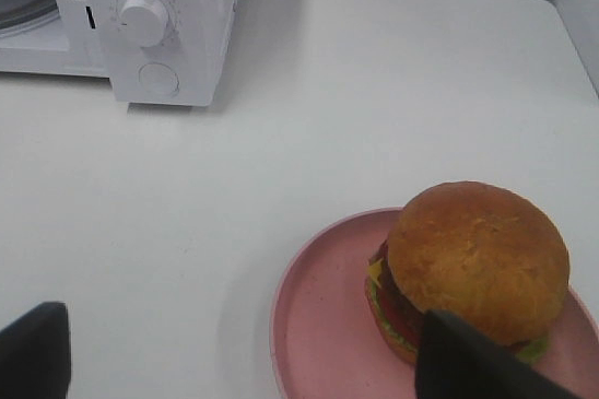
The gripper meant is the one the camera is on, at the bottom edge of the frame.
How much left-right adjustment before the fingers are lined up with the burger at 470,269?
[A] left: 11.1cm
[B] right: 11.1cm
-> [B] right: 11.1cm
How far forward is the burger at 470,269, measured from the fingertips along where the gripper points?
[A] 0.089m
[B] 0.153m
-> [B] 0.153m
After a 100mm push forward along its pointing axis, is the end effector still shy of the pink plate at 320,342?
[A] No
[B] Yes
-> [B] Yes
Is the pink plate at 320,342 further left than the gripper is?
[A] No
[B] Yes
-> [A] No
